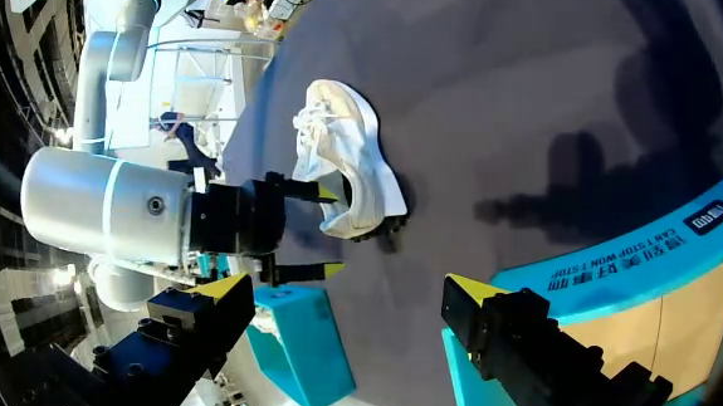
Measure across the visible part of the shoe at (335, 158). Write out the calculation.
Actual size ≈ 13.4 cm
Edges: (293, 172), (377, 145)
Size in pixels = sqrt((377 - 293)^2 + (172 - 145)^2) = 88 px
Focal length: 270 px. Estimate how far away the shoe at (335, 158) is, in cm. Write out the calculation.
Distance from the camera = focal length * actual size / size in pixels = 270 * 13.4 / 88 = 41.1 cm
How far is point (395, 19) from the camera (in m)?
0.368
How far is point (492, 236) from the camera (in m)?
0.285
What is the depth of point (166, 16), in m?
0.584
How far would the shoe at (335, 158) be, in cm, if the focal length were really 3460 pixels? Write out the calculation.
Distance from the camera = focal length * actual size / size in pixels = 3460 * 13.4 / 88 = 526.9 cm
